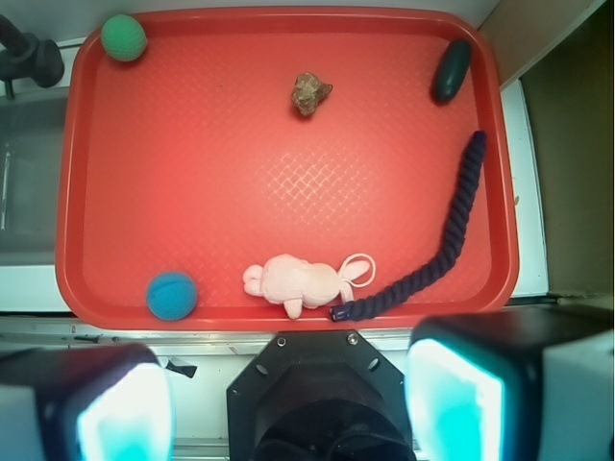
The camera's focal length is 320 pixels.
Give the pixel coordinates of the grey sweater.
not found

What's the spatial distance between pixel x=364, y=72 and the tray seen at x=270, y=192 in mm?
149

Find the pink toy. Give the pixel, then the depth in mm.
x=293, y=280, 253 mm

Pixel x=54, y=208 is less than 100 mm from camera, true?
nope

